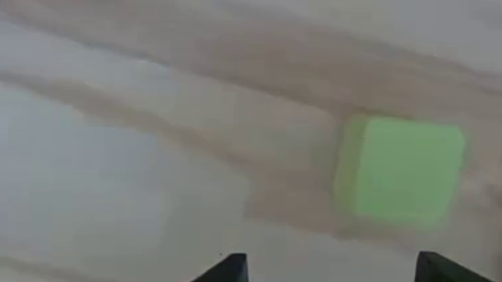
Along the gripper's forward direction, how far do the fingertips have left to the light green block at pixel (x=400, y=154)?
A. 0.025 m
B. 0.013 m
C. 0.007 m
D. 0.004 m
A
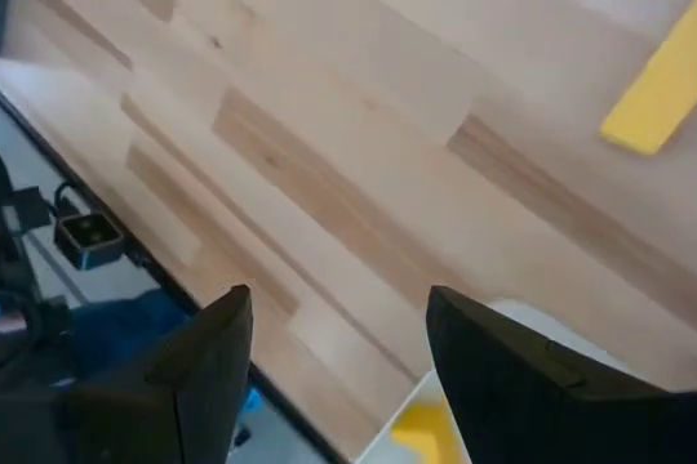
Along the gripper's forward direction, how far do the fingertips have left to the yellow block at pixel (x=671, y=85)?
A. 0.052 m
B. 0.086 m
B
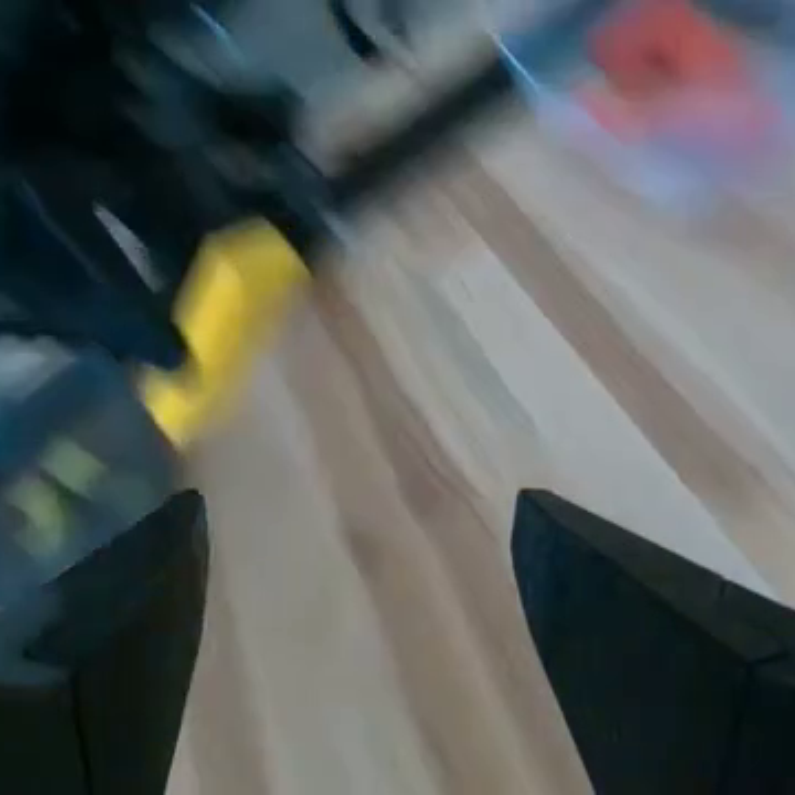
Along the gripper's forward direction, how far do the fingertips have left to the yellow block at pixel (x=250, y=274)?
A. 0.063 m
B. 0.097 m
B
